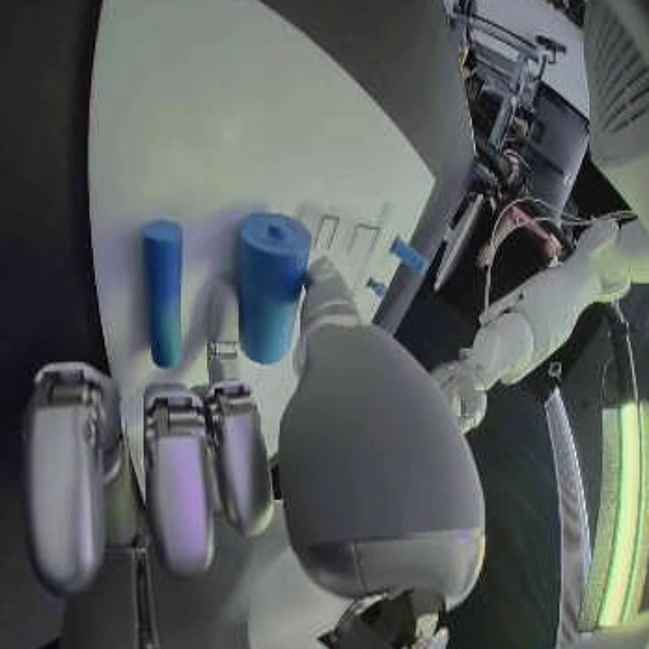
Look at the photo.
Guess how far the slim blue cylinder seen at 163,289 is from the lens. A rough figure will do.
3 inches
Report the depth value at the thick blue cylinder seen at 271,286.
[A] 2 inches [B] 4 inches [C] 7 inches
B
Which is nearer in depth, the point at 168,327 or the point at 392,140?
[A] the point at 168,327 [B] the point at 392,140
A
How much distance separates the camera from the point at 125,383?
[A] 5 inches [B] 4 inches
B
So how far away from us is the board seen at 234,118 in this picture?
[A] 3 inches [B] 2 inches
A
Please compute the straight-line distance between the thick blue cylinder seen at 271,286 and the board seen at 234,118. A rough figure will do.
2 inches
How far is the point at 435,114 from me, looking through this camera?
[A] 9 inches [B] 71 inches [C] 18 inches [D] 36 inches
A
